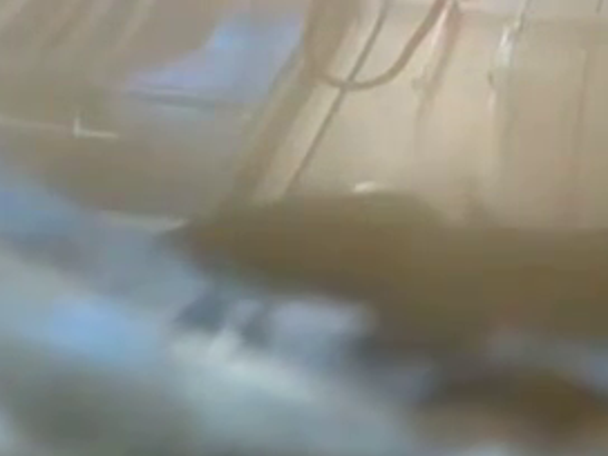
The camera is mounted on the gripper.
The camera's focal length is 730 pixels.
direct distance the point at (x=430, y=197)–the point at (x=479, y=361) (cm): 4.4
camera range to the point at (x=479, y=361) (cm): 14.1
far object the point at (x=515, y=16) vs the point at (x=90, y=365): point at (x=515, y=16)
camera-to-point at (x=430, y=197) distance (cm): 16.9
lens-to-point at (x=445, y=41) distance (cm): 20.0
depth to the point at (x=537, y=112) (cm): 18.1
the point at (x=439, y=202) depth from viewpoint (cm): 16.8
